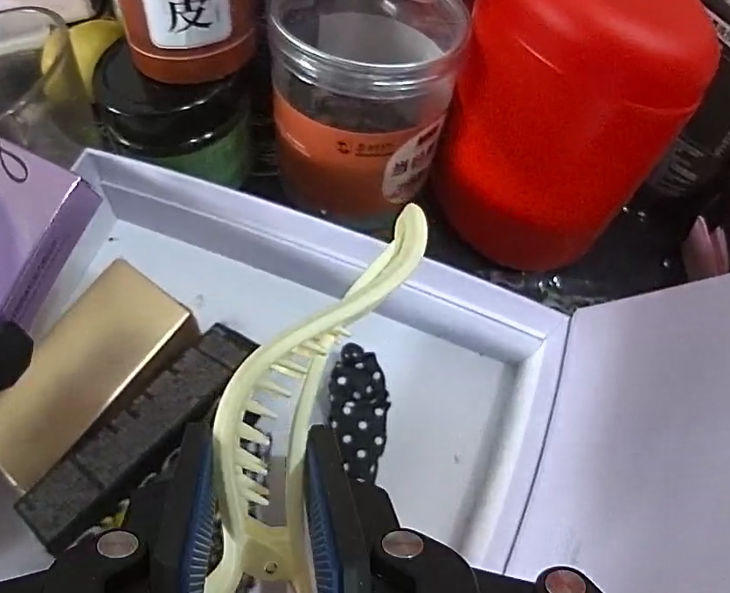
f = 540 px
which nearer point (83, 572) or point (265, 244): point (83, 572)
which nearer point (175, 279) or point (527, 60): point (527, 60)
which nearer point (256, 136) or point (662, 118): point (662, 118)
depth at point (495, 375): 24.5 centimeters
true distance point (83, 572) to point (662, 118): 21.1 centimeters
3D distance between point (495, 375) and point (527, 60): 13.8 centimeters
